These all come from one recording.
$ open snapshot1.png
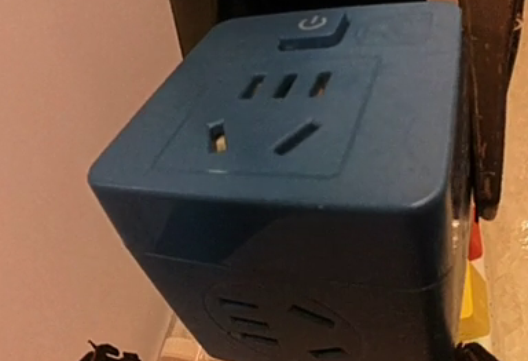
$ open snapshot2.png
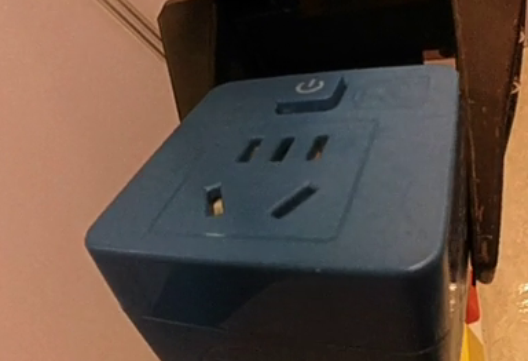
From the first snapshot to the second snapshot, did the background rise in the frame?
no
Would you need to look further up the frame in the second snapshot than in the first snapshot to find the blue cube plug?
no
